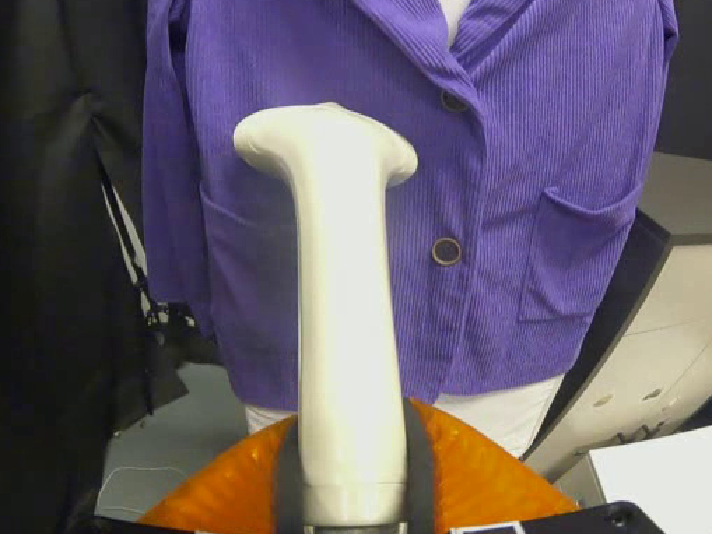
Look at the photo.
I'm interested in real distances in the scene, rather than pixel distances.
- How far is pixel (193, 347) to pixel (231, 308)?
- 1176 mm
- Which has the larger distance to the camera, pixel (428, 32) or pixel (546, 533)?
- Pixel (428, 32)
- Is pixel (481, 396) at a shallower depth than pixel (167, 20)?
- No
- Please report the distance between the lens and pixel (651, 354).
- 576 mm
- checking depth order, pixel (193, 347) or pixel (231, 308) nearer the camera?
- Pixel (231, 308)
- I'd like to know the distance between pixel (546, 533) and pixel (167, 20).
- 341 mm
